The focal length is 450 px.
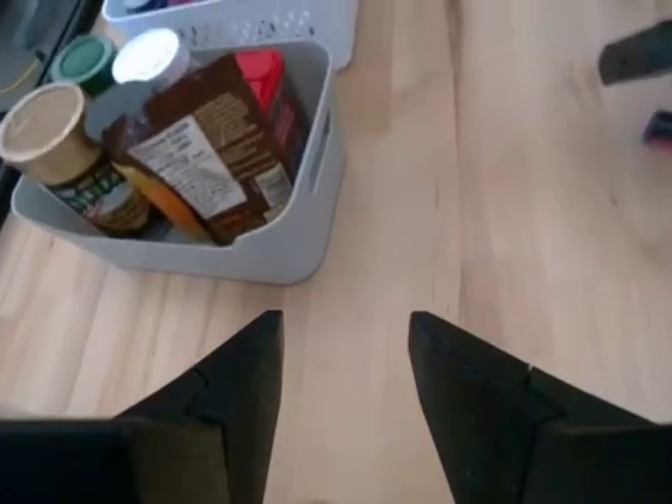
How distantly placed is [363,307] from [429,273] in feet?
0.147

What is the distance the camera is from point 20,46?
217.9 centimetres

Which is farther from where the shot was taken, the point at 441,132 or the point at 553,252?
the point at 441,132

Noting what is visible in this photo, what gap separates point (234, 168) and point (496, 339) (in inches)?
6.86

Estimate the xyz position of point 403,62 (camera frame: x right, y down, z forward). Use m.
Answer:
(0.053, -0.150, 0.364)

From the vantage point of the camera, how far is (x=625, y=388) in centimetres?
23.1

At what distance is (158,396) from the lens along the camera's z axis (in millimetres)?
65

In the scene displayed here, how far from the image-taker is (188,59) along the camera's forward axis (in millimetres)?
266

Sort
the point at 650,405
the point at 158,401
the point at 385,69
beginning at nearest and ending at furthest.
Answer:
the point at 158,401
the point at 650,405
the point at 385,69

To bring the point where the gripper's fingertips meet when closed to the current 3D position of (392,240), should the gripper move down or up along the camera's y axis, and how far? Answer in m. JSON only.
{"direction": "up", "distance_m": 0.028}

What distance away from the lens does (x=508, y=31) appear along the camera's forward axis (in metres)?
0.355

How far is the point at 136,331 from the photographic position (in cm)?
30.5

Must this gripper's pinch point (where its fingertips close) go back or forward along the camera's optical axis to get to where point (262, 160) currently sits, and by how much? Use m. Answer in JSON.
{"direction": "forward", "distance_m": 0.147}

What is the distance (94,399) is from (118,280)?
8.6 centimetres

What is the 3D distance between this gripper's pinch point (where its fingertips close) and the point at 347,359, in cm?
16.2

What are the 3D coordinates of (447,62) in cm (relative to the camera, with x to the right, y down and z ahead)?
(8.5, -14.6, 35.4)

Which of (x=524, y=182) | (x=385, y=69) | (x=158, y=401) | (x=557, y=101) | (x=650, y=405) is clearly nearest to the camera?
(x=158, y=401)

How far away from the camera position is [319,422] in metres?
0.253

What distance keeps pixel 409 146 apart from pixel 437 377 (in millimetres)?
259

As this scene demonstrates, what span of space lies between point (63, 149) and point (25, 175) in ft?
0.188

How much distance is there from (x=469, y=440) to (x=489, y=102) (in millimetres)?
299

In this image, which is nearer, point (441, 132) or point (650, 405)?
point (650, 405)

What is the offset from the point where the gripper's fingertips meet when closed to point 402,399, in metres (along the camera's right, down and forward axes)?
(0.033, 0.061, 0.140)

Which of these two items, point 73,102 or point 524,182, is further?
point 524,182

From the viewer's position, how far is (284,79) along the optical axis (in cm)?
27.9

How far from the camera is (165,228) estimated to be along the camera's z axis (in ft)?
1.070

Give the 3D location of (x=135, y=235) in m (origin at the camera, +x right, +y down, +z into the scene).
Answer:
(-0.142, -0.011, 0.312)
